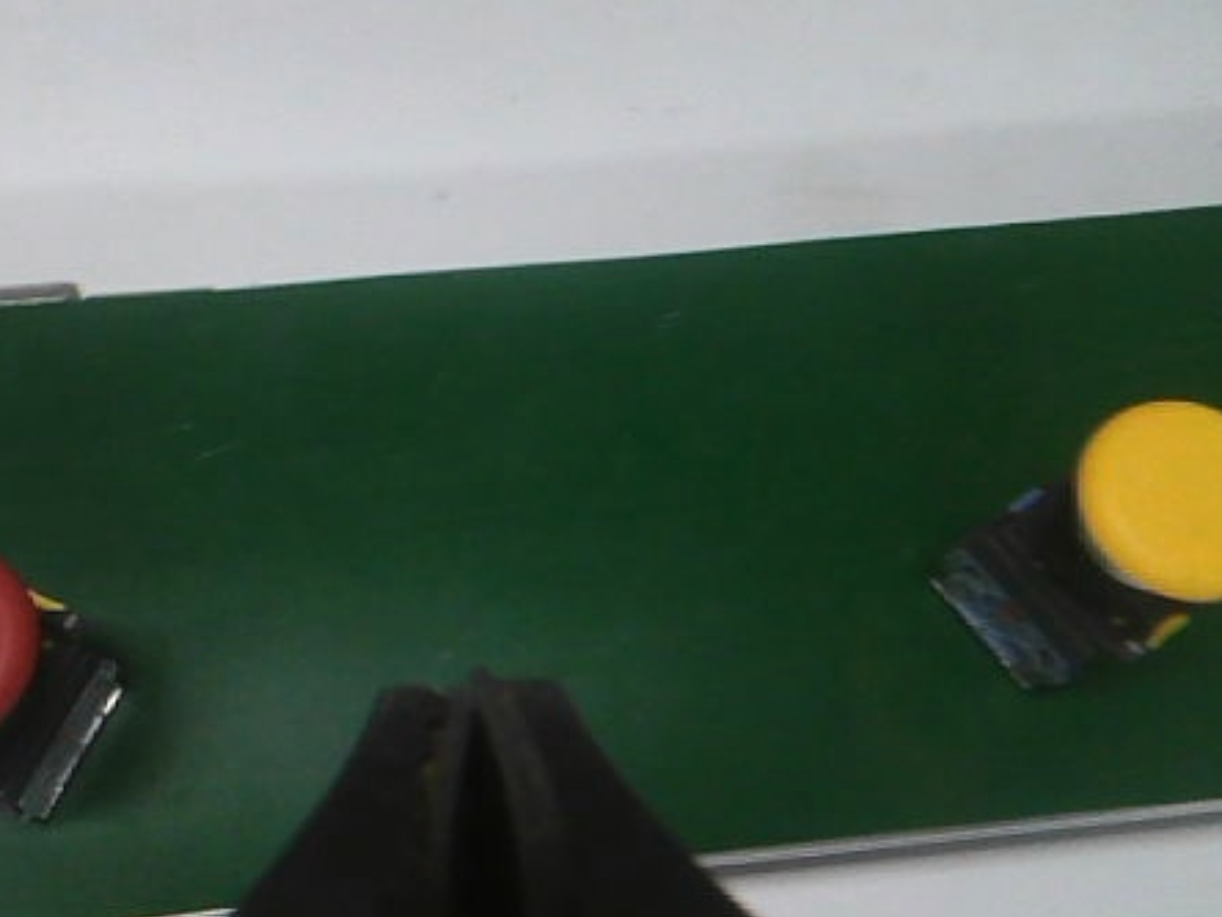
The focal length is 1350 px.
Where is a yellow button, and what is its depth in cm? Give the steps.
Position in the image: (1184, 491)
Opposite edges: (1184, 403), (1184, 601)
Size in pixels = 601 − 403 = 198 px
Actual size ≈ 4.0 cm
Depth = focal length × actual size ÷ size in pixels = 1350 × 4.0 ÷ 198 = 27.3 cm
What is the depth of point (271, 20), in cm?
44.5
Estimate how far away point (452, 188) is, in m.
0.42
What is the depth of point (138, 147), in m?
0.43
